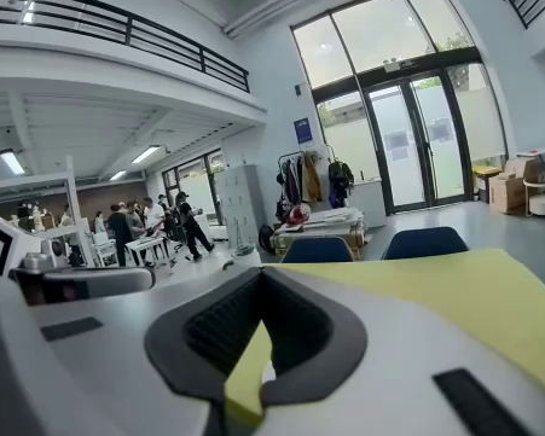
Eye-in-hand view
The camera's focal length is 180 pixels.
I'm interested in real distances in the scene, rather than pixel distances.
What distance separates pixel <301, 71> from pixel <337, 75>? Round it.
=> about 72 cm
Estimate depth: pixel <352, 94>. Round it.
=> about 279 cm
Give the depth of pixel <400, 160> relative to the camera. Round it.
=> about 280 cm
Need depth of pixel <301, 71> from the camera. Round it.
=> about 284 cm
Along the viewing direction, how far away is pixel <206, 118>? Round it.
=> about 314 cm
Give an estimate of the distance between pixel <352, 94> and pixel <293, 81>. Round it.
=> about 120 cm
